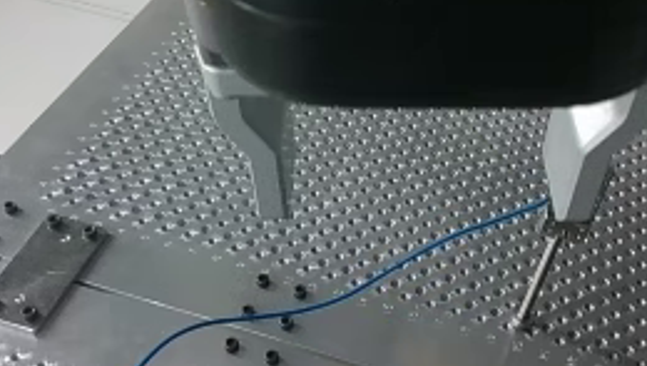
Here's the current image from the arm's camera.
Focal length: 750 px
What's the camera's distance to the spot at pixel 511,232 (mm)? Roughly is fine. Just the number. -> 638
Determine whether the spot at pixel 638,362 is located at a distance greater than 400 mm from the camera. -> Yes
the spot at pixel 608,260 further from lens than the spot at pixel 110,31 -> No
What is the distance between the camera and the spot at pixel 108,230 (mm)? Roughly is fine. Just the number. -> 613
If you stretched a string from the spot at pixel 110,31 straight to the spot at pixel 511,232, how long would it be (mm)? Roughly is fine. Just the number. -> 1596
